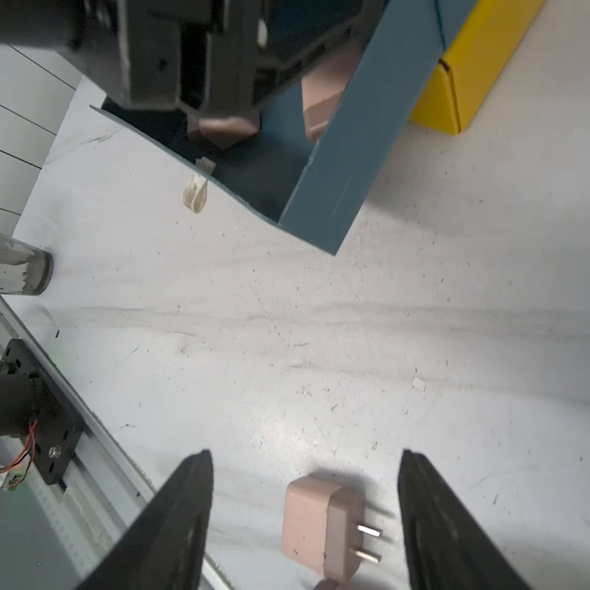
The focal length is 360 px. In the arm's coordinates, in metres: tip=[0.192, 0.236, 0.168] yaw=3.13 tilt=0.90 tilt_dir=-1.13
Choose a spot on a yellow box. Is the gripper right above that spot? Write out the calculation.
Yellow box: pixel (489, 42)
Spot straight below the gripper: (424, 430)
Gap right in the image ≈ 0.067 m
Gap up in the image ≈ 0.210 m
Image right, in the arm's axes = (cos(yaw), sin(yaw)) = (cos(3.13), sin(3.13)) = (-1.000, 0.012)
Image up, in the arm's axes = (-sin(yaw), cos(yaw)) = (-0.012, -1.000)
Move = gap right · image right + gap up · image up = 0.067 · (-1.000, 0.012) + 0.210 · (-0.012, -1.000) = (-0.070, -0.209) m
Goal = tip + move = (0.192, 0.236) + (-0.070, -0.209) = (0.122, 0.027) m
Length of the move = √((-0.070)² + (-0.209)²) = 0.220 m
Lined up (within 0.02 m)? 0.220 ≥ 0.02, so no
